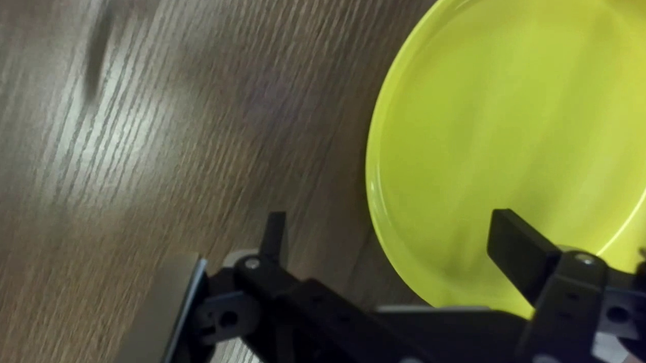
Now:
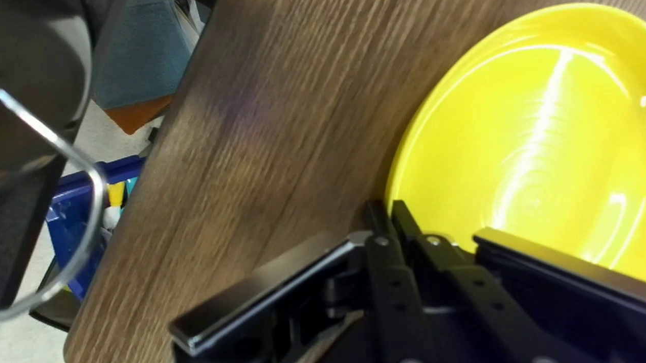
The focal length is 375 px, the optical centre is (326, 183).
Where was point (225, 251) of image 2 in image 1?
out of view
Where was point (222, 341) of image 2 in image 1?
on the gripper
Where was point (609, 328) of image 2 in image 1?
on the gripper
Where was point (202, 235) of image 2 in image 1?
out of view
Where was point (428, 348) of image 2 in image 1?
on the gripper
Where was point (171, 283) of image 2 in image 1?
out of view
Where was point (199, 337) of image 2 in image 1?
on the gripper
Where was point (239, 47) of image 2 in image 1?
out of view
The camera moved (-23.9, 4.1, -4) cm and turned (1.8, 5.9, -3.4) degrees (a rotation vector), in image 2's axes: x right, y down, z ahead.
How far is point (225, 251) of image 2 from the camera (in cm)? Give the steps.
In image 1: out of view, so can't triangulate
Depth: about 16.3 cm
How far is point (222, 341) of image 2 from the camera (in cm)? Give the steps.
In image 1: it moves with the camera, so can't triangulate
Depth: about 8.5 cm
